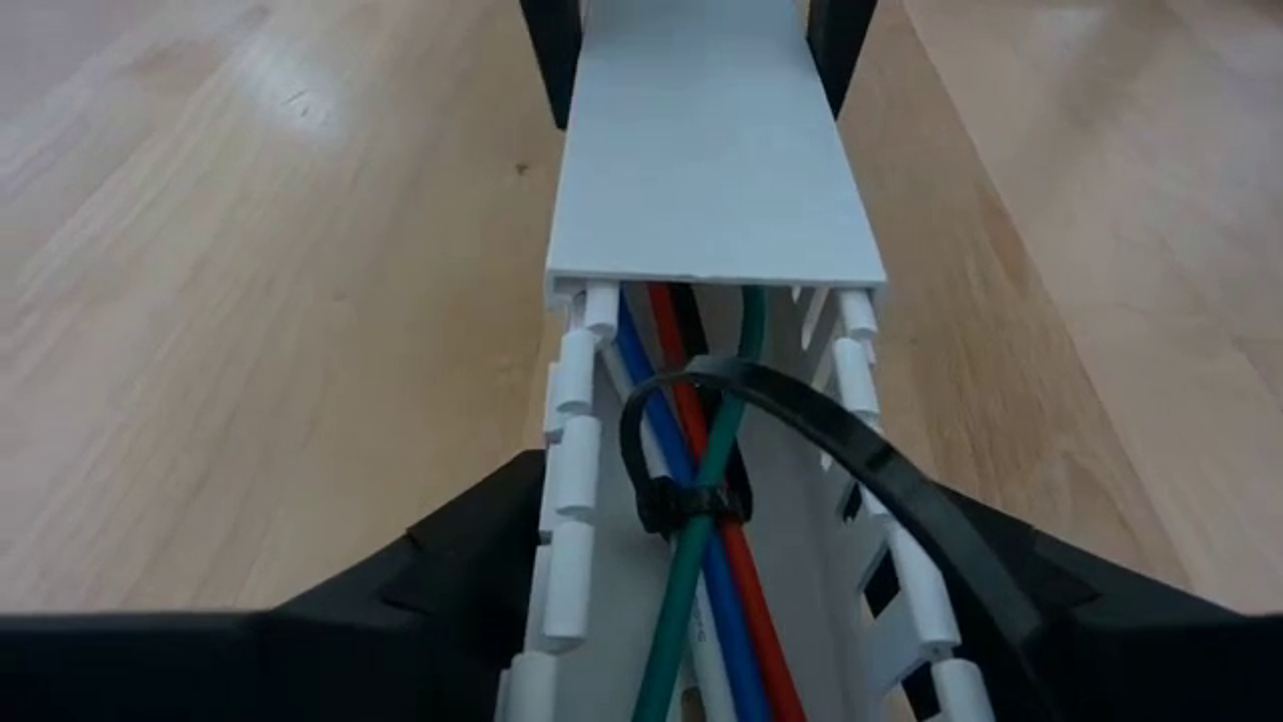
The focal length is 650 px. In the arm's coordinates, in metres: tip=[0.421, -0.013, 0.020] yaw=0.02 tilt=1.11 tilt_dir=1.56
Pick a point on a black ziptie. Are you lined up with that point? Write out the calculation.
Black ziptie: pixel (672, 492)
Going straight down, the gripper lands at: (705, 480)
Gap right in the image: about -0.006 m
Gap up in the image: about -0.004 m
Image right, in the arm's axes = (cos(yaw), sin(yaw)) = (cos(0.02), sin(0.02)) = (1.000, 0.020)
Image up, in the arm's axes = (-sin(yaw), cos(yaw)) = (-0.020, 1.000)
Move = gap right * image right + gap up * image up = -0.006 * (1.000, 0.020) + (-0.004) * (-0.020, 1.000) = (-0.006, -0.004) m
Target = tip + move = (0.421, -0.013) + (-0.006, -0.004) = (0.415, -0.017) m
Length of the move = sqrt((-0.006)^2 + (-0.004)^2) = 0.007 m
Lined up (within 0.02 m)? 0.007 < 0.02, so yes
